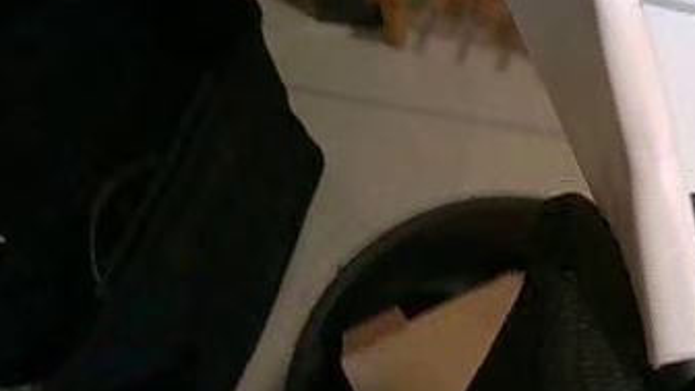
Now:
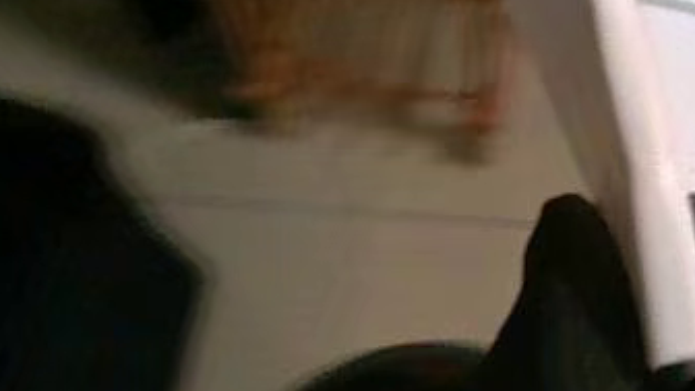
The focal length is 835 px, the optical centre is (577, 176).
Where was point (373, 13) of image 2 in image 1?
out of view
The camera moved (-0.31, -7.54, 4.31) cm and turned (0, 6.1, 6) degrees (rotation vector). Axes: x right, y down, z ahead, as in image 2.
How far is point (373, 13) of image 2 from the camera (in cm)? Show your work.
Match in image 1: out of view, so can't triangulate
Depth ≈ 87.0 cm
